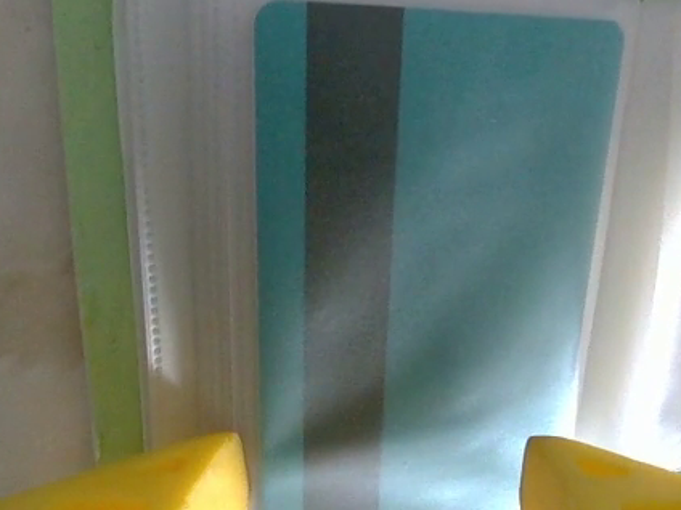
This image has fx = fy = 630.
* **Wrist camera up/down from the gripper axis toward the teal credit card located at <484, 247>:** Up
* **forward distance from the fingertips along the tool axis to the teal credit card located at <484, 247>:** 16 millimeters
* **required lateral move for the teal credit card located at <484, 247>:** Right
